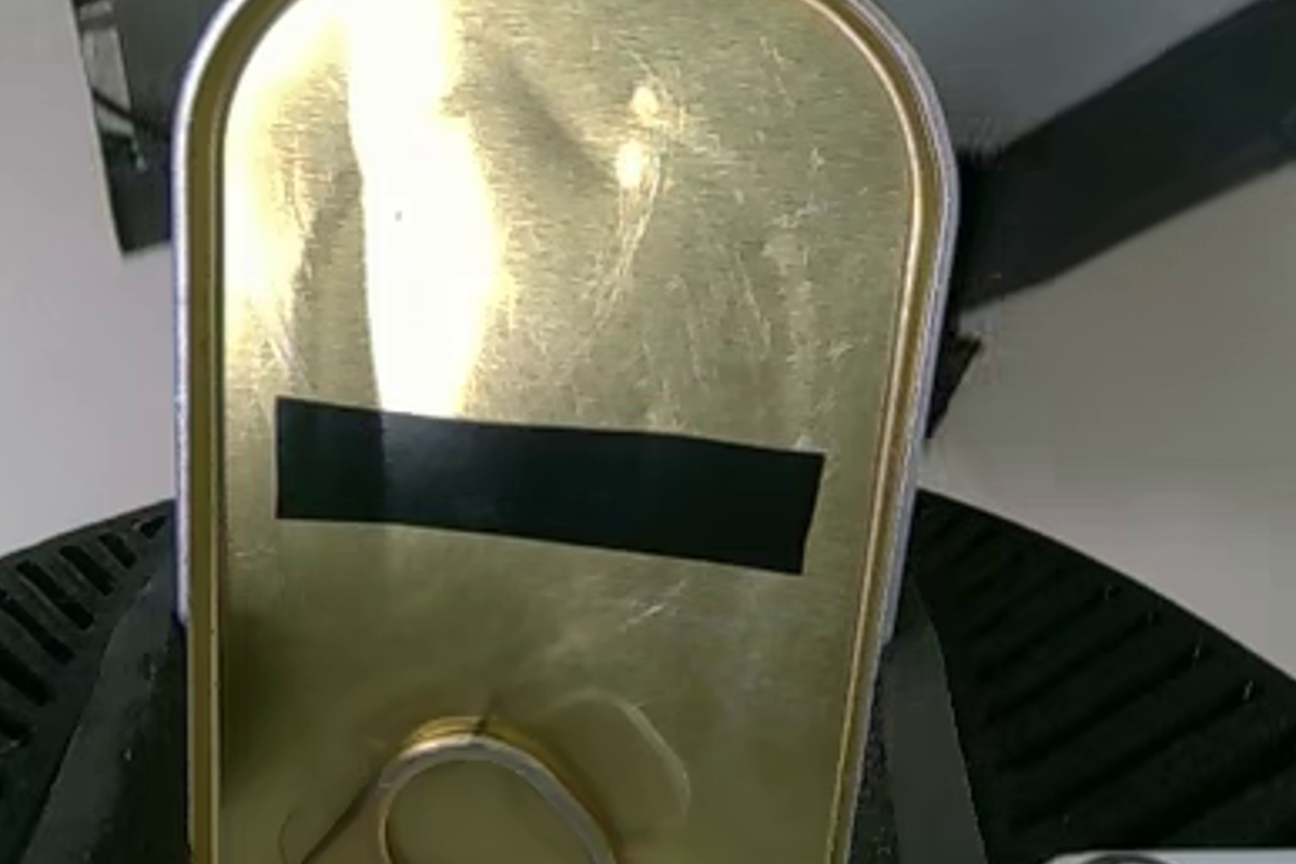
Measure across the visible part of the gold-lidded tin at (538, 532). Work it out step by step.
Real size ≈ 5.3 cm
Endpoints: (183, 489), (895, 576)
Size in the image = √((895 − 183)² + (576 − 489)²) = 717 px
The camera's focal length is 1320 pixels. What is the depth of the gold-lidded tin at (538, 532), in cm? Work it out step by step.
Distance from the camera = focal length × real size / size in the image = 1320 × 5.3 / 717 = 9.8 cm
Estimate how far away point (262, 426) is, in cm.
9.8
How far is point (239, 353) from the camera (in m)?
0.10
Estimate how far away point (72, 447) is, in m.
0.30
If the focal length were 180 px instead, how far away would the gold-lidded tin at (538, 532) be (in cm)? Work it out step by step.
Distance from the camera = focal length × real size / size in the image = 180 × 5.3 / 717 = 1.3 cm
